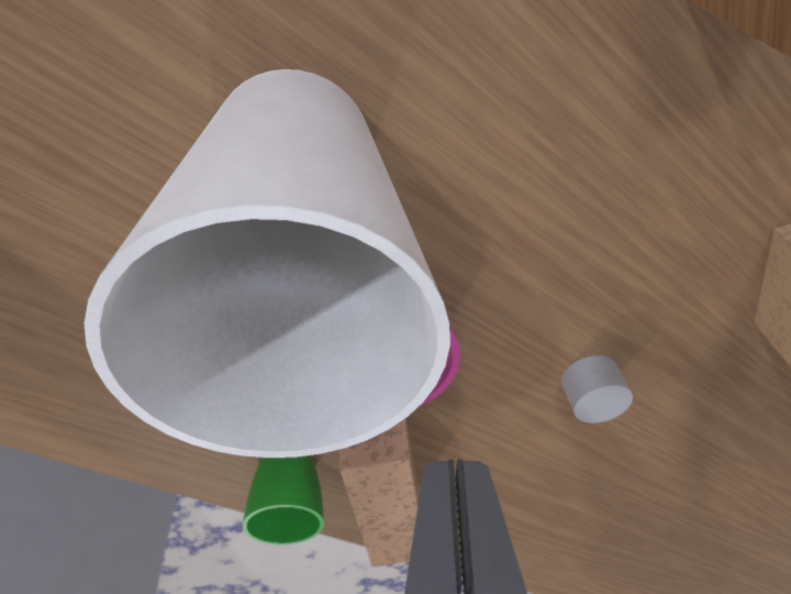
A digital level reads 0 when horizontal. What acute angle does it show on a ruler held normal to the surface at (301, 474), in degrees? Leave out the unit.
9
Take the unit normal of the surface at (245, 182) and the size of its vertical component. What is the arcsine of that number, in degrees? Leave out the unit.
6
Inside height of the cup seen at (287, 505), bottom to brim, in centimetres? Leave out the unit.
3
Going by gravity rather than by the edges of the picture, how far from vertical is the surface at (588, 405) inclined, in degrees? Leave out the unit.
90
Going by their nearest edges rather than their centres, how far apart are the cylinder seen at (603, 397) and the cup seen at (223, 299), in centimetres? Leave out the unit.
16
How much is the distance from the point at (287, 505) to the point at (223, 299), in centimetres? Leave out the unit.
17
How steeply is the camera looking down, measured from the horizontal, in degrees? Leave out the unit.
49
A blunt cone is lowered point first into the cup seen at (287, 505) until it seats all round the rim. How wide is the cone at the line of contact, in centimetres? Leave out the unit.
4
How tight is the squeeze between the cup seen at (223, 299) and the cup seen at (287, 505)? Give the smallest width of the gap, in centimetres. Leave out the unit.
16
